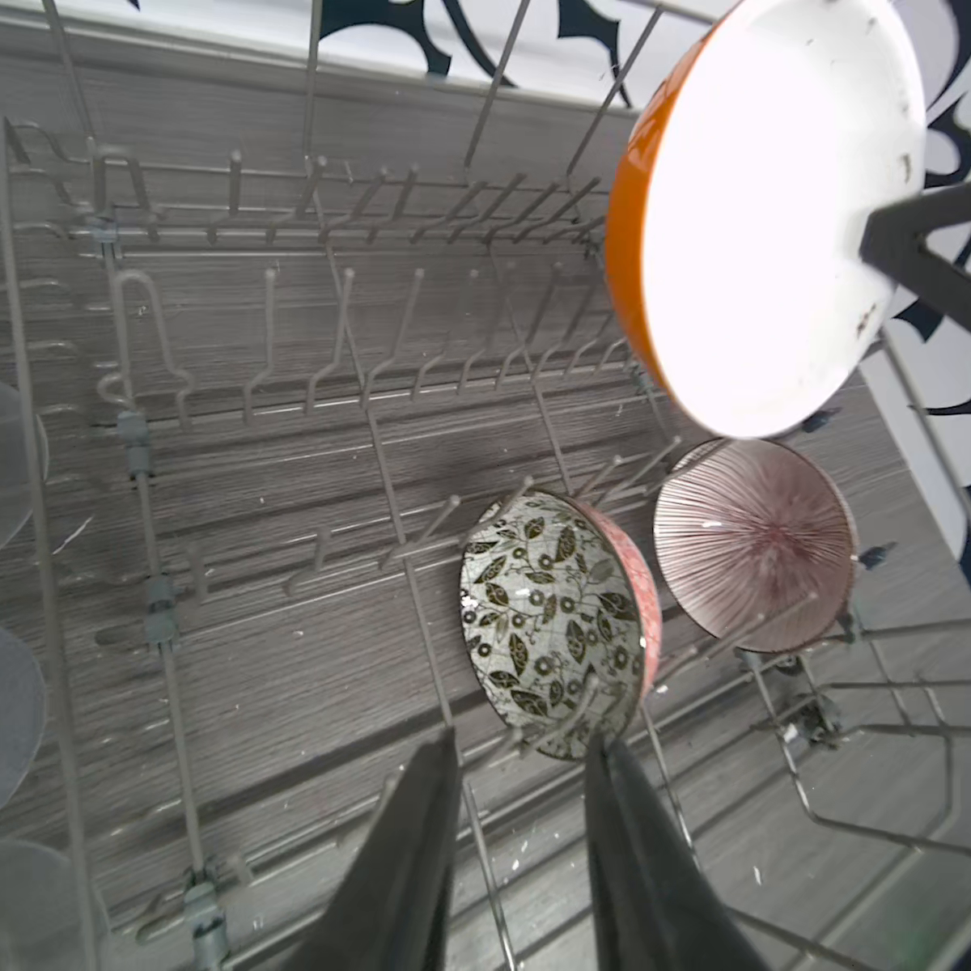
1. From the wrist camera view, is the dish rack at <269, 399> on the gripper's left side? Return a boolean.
True
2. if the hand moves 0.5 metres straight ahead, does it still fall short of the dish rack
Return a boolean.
False
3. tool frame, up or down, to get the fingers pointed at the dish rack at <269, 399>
Down.
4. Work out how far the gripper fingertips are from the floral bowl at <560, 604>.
Approximately 0.216 metres.
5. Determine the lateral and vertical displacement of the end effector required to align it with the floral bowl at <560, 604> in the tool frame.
0.027 metres right, 0.116 metres down.
